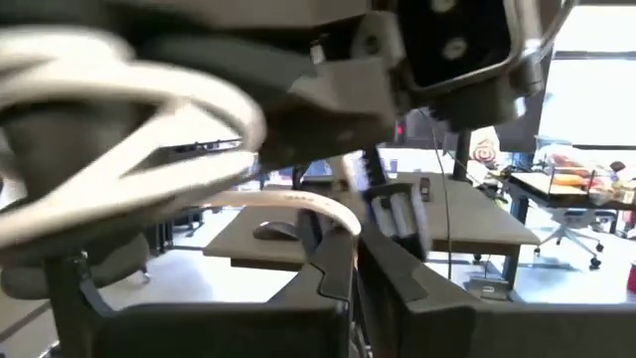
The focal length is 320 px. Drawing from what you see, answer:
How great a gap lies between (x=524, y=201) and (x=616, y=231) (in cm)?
197.5

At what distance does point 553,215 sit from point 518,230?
250.2 centimetres

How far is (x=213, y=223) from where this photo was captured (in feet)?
10.05

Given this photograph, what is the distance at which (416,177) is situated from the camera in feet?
3.70

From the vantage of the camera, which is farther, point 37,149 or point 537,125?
point 537,125

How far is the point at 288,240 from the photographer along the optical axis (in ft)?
2.73

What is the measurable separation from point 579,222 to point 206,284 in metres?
3.00

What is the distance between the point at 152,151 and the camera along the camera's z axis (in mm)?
71

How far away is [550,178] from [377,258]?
226.7cm

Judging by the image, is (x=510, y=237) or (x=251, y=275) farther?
(x=251, y=275)

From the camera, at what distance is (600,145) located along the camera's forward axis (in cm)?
312.4

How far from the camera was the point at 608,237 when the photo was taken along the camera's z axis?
307.3 centimetres

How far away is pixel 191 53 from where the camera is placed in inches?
3.04

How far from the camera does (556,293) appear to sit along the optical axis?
2193mm

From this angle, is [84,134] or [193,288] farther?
[193,288]

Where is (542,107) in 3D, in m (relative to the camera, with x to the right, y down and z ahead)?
(2.020, -0.667, 2.947)

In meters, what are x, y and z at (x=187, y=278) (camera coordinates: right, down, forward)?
(-0.957, 0.692, 2.226)

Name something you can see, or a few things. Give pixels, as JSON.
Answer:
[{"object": "white cord", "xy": [153, 133]}]
